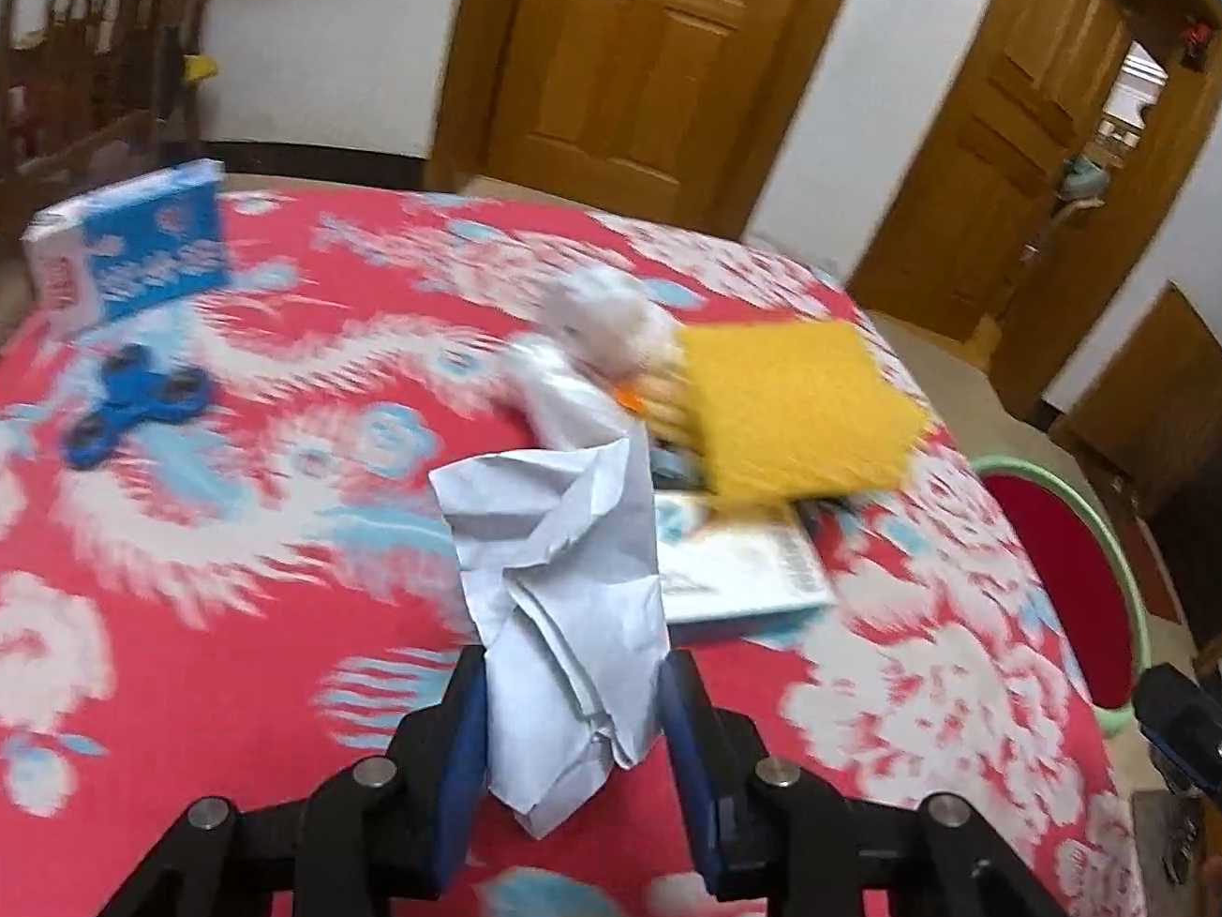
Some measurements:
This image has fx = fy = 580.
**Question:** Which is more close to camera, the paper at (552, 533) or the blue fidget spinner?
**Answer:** the paper

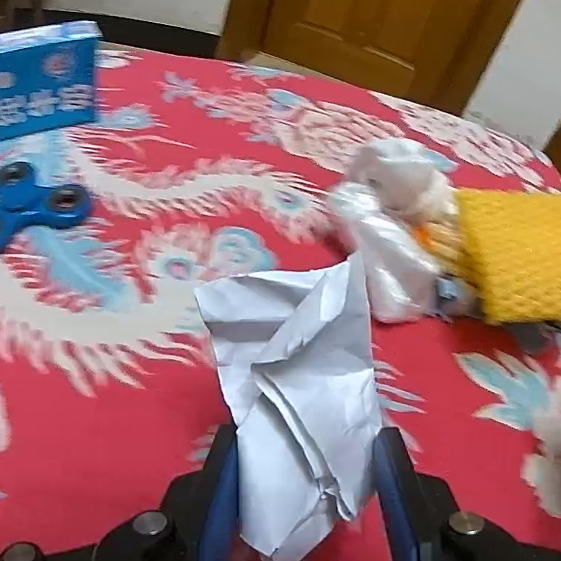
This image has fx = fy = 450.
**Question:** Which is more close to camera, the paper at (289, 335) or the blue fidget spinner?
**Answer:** the paper

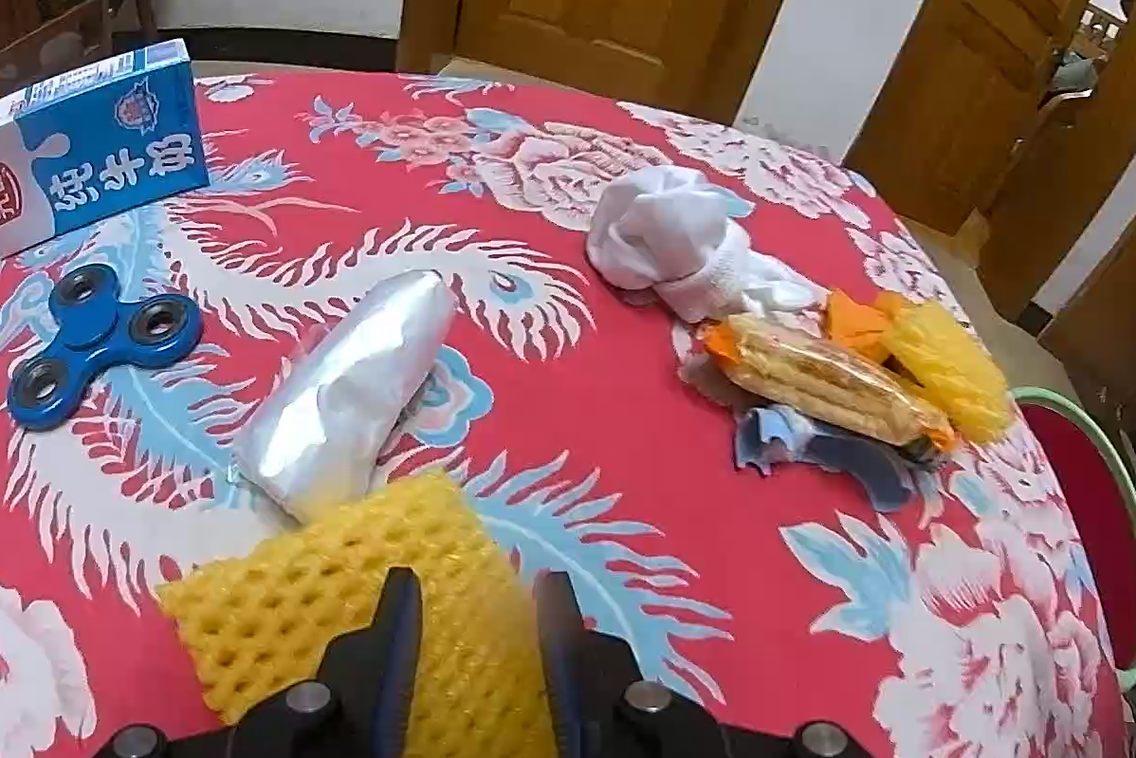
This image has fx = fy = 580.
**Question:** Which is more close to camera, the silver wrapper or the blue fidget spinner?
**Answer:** the silver wrapper

